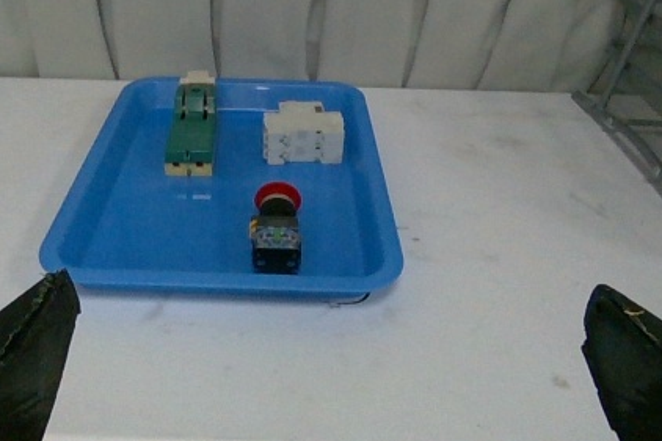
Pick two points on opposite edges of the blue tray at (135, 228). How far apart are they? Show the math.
True size ≈ 25.9 cm
Opposite edges: (76, 180), (386, 193)
Size in pixels = √((386 - 76)² + (193 - 180)²) = 310 px
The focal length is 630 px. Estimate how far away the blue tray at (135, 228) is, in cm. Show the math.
Depth = focal length × true size / size in pixels = 630 × 25.9 / 310 = 52.6 cm
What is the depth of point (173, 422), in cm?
36.9
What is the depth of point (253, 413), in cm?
37.5
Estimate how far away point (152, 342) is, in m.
0.420
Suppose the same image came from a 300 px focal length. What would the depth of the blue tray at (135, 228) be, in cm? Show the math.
Depth = focal length × true size / size in pixels = 300 × 25.9 / 310 = 25.1 cm
